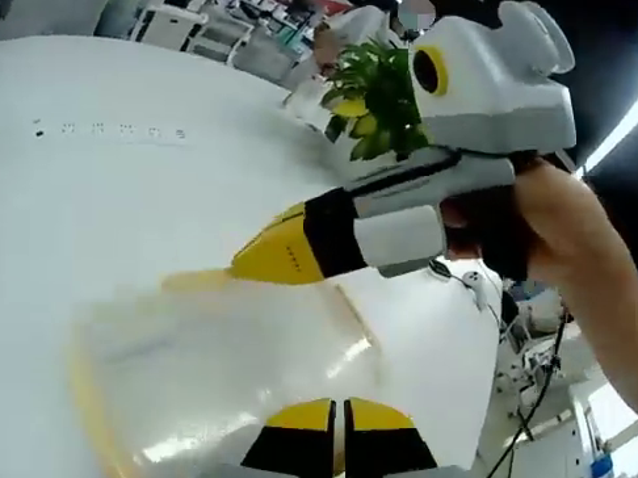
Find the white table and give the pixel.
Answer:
(83,208)

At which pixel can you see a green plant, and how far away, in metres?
[378,96], 0.462 metres

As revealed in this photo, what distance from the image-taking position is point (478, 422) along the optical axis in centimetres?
31.1

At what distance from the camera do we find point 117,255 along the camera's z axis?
17.7cm

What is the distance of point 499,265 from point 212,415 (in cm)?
20.3

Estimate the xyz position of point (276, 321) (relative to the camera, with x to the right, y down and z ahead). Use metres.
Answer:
(-0.039, 0.072, 0.239)

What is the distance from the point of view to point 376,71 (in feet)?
1.503

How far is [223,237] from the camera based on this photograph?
0.269 m

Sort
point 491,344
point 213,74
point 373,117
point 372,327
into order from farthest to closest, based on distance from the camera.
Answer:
point 213,74, point 491,344, point 373,117, point 372,327

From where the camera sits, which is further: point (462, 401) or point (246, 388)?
point (462, 401)

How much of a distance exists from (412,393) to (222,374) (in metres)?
0.225

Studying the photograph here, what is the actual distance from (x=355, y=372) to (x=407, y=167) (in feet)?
0.664

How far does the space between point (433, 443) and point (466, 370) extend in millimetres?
203

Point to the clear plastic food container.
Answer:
[214, 352]

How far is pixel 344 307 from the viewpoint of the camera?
0.312 meters

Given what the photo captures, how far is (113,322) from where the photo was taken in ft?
0.472

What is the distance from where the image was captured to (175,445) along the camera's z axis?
0.378 ft

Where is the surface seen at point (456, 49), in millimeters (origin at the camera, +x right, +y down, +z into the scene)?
(51, -77, 81)

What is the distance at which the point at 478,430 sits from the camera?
29.7 cm

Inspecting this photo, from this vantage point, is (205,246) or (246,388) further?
(205,246)
